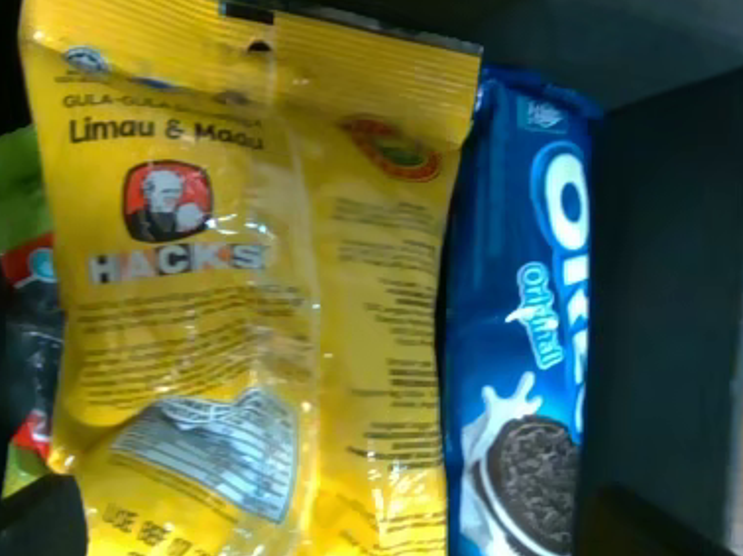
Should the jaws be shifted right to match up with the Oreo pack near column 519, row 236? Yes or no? Yes.
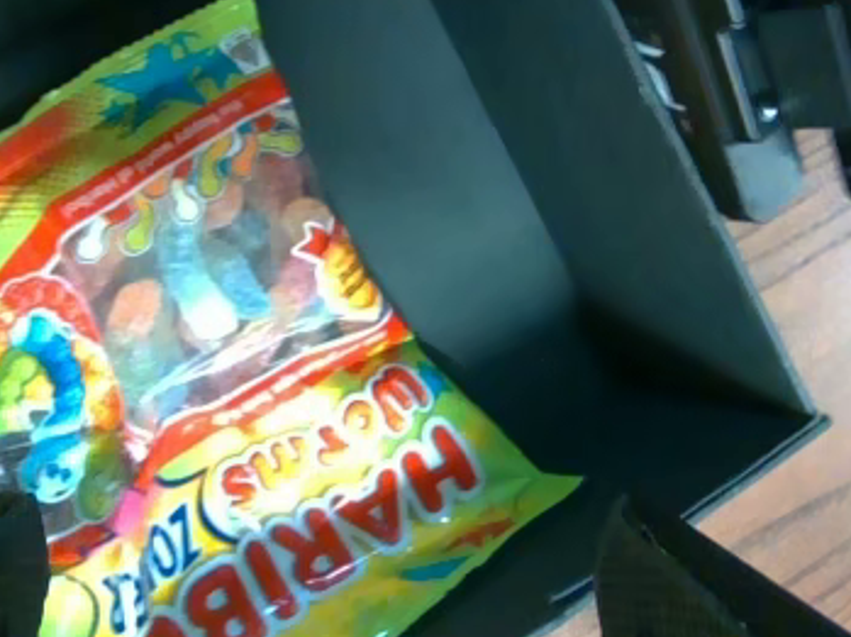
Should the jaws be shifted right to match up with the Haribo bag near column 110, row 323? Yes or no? No.
